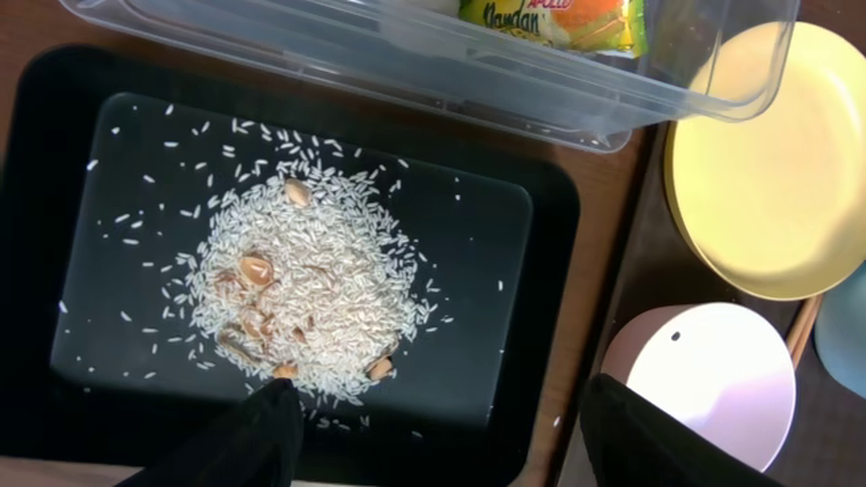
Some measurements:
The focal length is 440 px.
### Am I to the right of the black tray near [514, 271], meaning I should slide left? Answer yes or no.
no

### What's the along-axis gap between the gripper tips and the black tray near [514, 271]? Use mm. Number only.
172

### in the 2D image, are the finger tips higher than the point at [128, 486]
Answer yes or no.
yes

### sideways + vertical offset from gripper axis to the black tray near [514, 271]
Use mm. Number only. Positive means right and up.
50, -66

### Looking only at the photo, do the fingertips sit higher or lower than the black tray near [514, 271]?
lower

